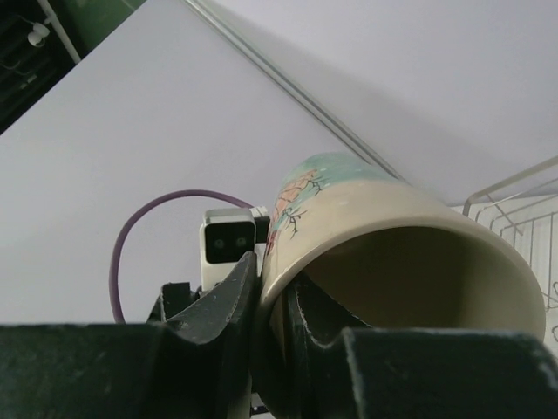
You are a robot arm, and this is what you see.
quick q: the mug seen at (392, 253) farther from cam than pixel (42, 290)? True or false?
false
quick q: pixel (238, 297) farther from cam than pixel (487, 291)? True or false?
false
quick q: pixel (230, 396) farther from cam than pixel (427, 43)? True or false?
false
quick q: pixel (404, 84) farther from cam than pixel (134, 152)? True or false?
false
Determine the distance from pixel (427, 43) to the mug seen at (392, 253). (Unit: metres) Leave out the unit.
0.532
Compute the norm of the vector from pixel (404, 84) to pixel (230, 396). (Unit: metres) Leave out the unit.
0.713
